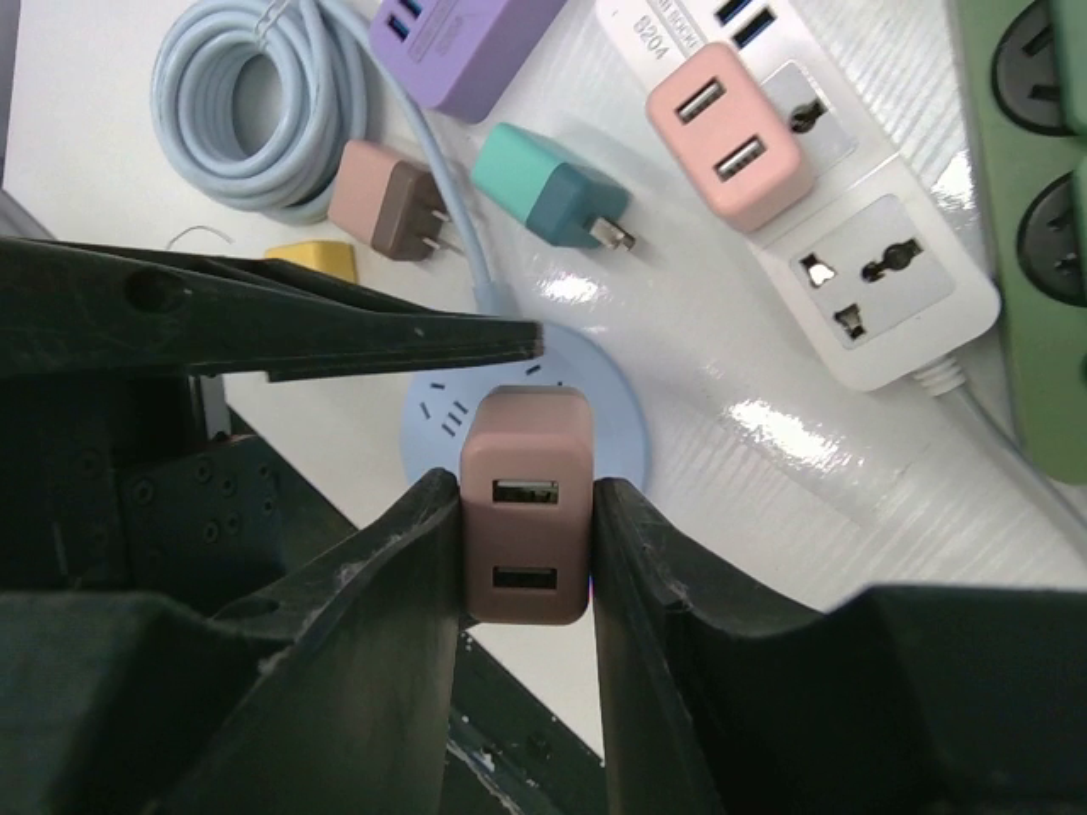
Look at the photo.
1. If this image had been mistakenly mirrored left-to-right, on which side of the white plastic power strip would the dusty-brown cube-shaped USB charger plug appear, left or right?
right
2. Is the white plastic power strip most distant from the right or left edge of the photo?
left
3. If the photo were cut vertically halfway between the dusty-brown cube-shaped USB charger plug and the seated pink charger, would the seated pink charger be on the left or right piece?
right
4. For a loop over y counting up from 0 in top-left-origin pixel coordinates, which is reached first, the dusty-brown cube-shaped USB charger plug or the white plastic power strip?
the white plastic power strip
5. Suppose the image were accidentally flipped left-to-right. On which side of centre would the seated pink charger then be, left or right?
left
